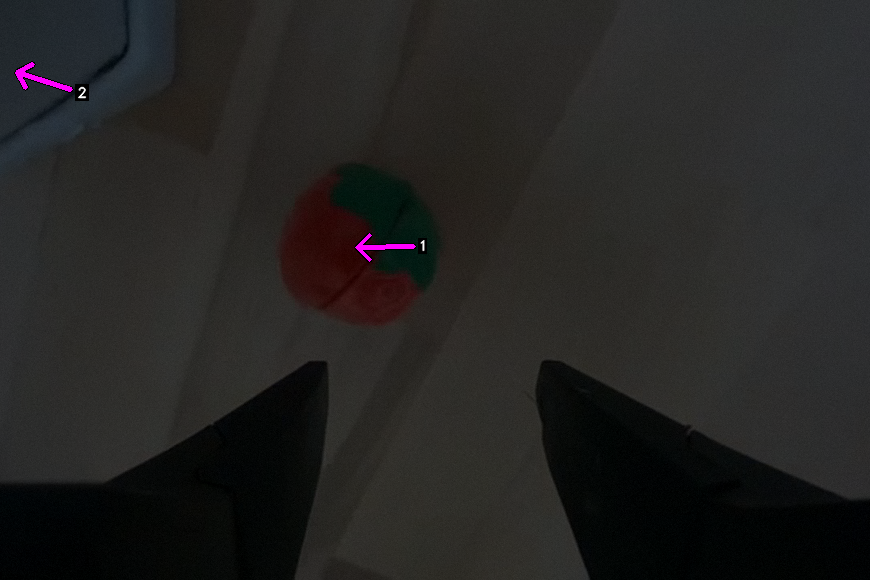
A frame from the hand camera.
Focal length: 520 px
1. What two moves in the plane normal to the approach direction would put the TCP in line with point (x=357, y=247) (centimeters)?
Left 1.8 cm / up 2.4 cm.
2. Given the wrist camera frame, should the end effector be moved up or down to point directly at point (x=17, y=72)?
Up.
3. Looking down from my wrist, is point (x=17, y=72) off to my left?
Yes.
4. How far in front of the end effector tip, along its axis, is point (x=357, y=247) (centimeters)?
2.2 cm.
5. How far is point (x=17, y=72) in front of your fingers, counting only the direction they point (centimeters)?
1.9 cm.
